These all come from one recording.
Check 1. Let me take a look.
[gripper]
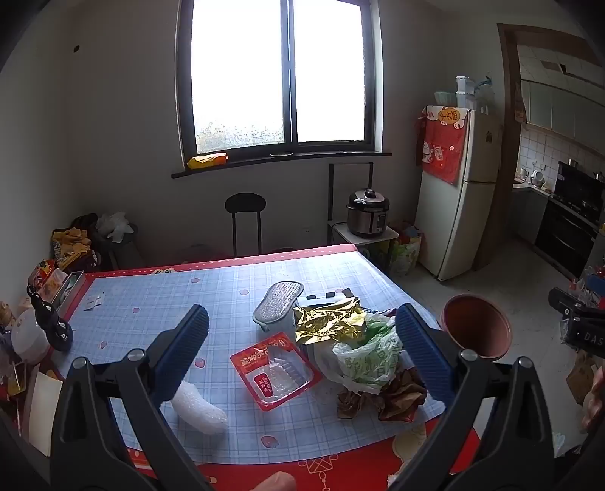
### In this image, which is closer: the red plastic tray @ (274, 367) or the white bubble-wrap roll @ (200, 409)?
The white bubble-wrap roll

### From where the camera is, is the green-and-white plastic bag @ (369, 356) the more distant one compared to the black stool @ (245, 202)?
Nope

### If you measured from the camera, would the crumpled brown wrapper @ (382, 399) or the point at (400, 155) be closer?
The crumpled brown wrapper @ (382, 399)

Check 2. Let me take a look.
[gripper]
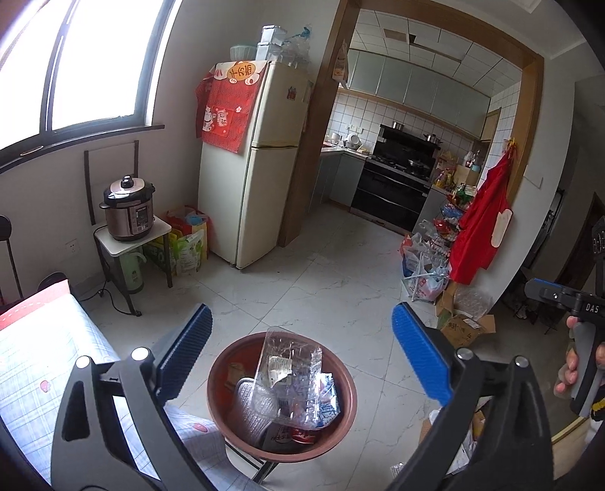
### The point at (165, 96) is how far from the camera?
103.1 centimeters

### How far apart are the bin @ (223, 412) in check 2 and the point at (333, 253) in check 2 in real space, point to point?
190.5 centimeters

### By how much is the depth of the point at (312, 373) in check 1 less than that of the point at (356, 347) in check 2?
89.9 centimeters

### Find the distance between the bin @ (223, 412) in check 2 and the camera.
30.0 centimeters

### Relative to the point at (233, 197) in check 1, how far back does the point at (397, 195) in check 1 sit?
57.6 centimeters

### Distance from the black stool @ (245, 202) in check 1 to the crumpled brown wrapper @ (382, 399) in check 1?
121.0 centimeters

